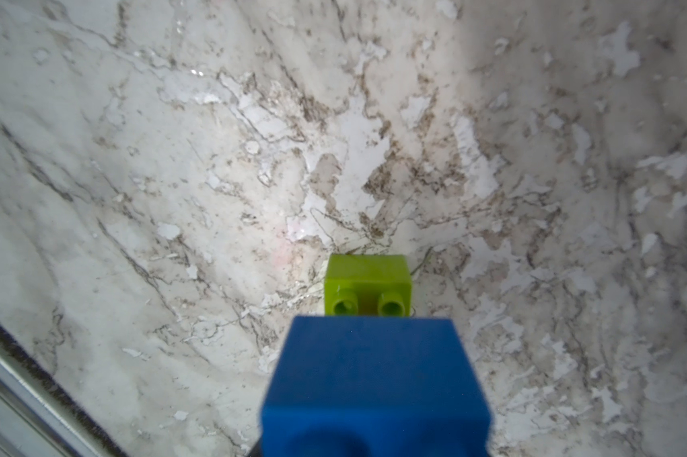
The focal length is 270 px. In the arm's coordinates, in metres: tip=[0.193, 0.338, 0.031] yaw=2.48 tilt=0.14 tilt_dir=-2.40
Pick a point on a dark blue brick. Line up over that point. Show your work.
Dark blue brick: at (375, 389)
Spot straight below the gripper: (359, 317)
Gap right in the image: about 0.002 m
Gap up in the image: about 0.028 m (as if seen from straight overhead; perspective puts the point's pixel below the landing spot)
Image right, in the arm's axes = (cos(yaw), sin(yaw)) = (cos(2.48), sin(2.48)) = (-0.789, 0.614)
Image up, in the arm's axes = (-sin(yaw), cos(yaw)) = (-0.614, -0.789)
Move = gap right * image right + gap up * image up = 0.002 * (-0.789, 0.614) + 0.028 * (-0.614, -0.789) = (-0.019, -0.021) m
Goal = tip + move = (0.193, 0.338) + (-0.019, -0.021) = (0.174, 0.317) m
Distance to move = sqrt((-0.019)^2 + (-0.021)^2) = 0.028 m
Lined up before the move (within 0.02 m)? 0.028 >= 0.02, so no
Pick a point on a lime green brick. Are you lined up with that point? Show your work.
Lime green brick: at (368, 279)
Spot straight below the gripper: (359, 317)
Gap right in the image: about 0.002 m
Gap up in the image: about 0.030 m
Image right, in the arm's axes = (cos(yaw), sin(yaw)) = (cos(2.48), sin(2.48)) = (-0.789, 0.614)
Image up, in the arm's axes = (-sin(yaw), cos(yaw)) = (-0.614, -0.789)
Move = gap right * image right + gap up * image up = 0.002 * (-0.789, 0.614) + 0.030 * (-0.614, -0.789) = (-0.020, -0.022) m
Goal = tip + move = (0.193, 0.338) + (-0.020, -0.022) = (0.173, 0.316) m
Distance to move = sqrt((-0.020)^2 + (-0.022)^2) = 0.030 m
Lined up (within 0.02 m)? 0.030 >= 0.02, so no
